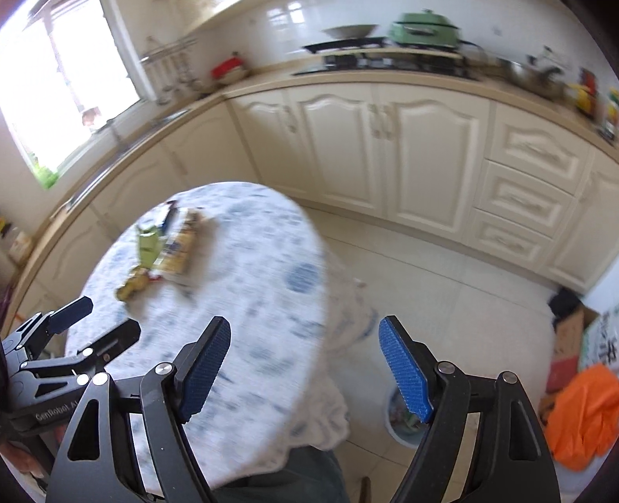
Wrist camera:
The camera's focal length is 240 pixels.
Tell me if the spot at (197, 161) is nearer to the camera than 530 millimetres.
no
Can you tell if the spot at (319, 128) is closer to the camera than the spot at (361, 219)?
yes
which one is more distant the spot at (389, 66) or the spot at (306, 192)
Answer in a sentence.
The spot at (306, 192), it's more distant.
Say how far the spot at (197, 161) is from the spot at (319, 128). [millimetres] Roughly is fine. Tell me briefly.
Somewhere around 616 millimetres.
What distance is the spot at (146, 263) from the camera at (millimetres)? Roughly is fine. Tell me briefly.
Estimated at 311 millimetres.
